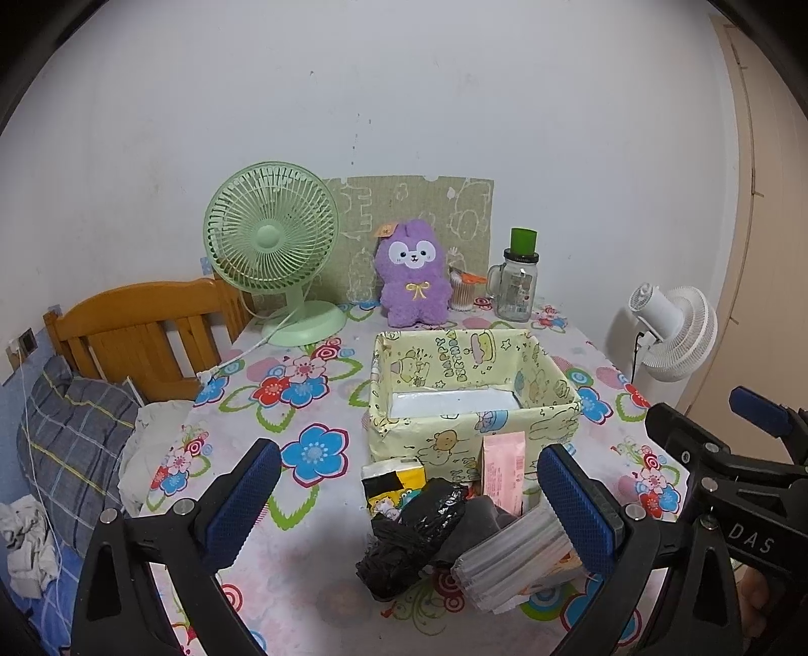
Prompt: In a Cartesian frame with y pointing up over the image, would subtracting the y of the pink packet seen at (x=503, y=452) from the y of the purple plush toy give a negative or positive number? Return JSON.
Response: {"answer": "positive"}

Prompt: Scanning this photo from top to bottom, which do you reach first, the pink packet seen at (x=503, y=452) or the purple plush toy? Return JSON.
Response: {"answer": "the purple plush toy"}

